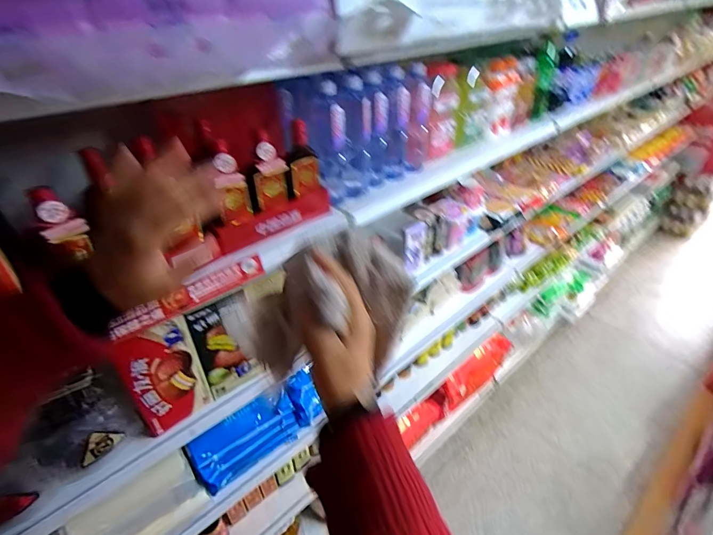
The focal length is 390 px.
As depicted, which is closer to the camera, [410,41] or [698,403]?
[410,41]

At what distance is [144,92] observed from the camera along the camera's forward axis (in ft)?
1.43

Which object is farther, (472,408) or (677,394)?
(677,394)

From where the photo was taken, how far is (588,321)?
2.47 metres

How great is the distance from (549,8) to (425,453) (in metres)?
1.64

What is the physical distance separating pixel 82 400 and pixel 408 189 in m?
0.73

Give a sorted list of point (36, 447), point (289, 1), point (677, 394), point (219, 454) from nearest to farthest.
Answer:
point (289, 1), point (36, 447), point (219, 454), point (677, 394)

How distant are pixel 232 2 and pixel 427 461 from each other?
176.7cm

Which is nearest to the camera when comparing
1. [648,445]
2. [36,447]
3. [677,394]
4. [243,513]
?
[36,447]

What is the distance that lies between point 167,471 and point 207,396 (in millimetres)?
211

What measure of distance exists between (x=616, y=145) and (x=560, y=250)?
1.910 ft

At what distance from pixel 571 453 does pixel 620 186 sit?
1.61 meters

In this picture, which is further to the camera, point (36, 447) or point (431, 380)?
point (431, 380)

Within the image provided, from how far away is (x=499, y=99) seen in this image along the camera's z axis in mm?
1106

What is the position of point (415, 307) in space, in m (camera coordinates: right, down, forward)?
(0.198, 0.134, 1.281)

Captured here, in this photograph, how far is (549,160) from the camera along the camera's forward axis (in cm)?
162.9

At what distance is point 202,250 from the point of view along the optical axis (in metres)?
0.32

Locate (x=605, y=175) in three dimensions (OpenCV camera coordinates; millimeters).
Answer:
(1524, -562, 2357)

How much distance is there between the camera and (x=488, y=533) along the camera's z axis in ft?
5.04

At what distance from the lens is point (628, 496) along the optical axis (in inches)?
65.13

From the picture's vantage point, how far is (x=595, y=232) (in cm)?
236.2

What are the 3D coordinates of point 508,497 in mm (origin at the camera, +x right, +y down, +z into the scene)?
(642, 971, 1626)

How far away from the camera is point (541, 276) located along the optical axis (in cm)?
200.0
